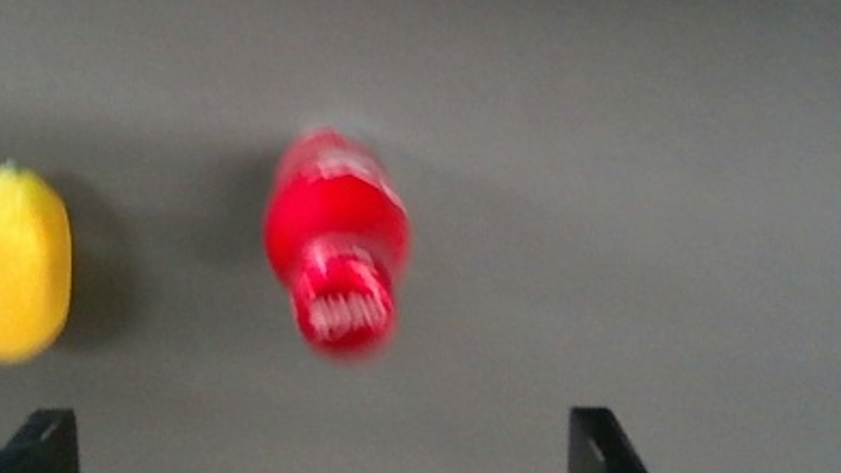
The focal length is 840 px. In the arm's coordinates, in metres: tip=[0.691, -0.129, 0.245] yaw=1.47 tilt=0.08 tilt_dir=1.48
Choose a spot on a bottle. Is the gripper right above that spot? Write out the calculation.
Bottle: at (336, 217)
Going straight down, the gripper lands at: (309, 305)
Offset right in the image ≈ 0.009 m
Offset up in the image ≈ 0.014 m
Image right, in the arm's axes = (cos(yaw), sin(yaw)) = (cos(1.47), sin(1.47)) = (0.101, 0.995)
Image up, in the arm's axes = (-sin(yaw), cos(yaw)) = (-0.995, 0.101)
Move = offset right × image right + offset up × image up = 0.009 × (0.101, 0.995) + 0.014 × (-0.995, 0.101) = (-0.013, 0.010) m
Goal = tip + move = (0.691, -0.129) + (-0.013, 0.010) = (0.678, -0.119) m
Length of the move = √((-0.013)² + 0.010²) = 0.016 m
Lined up (within 0.02 m)? 0.016 < 0.02, so yes
